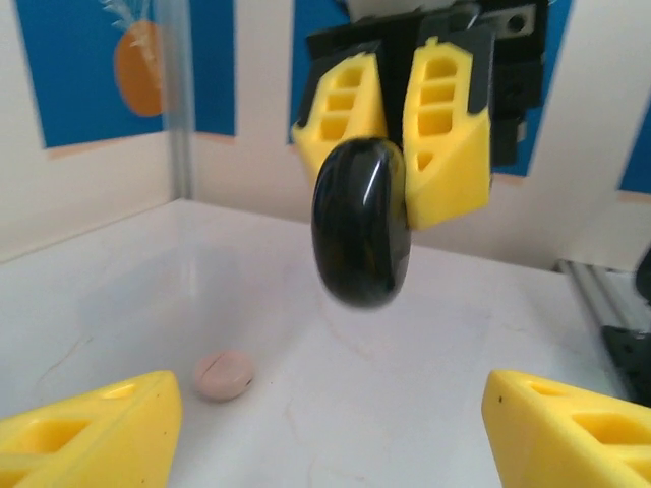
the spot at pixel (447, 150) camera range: 11.6 centimeters
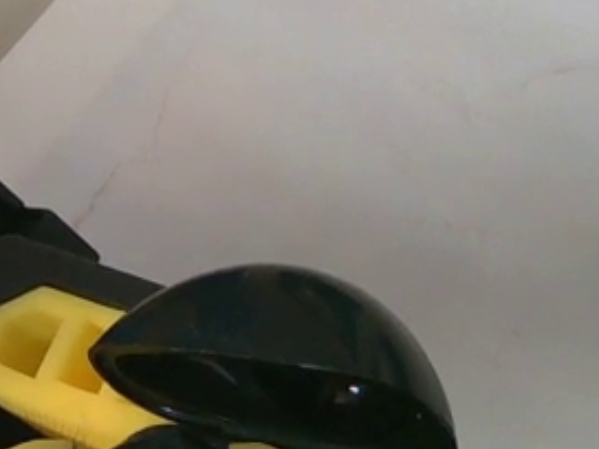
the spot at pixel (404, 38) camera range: 39.8 centimeters
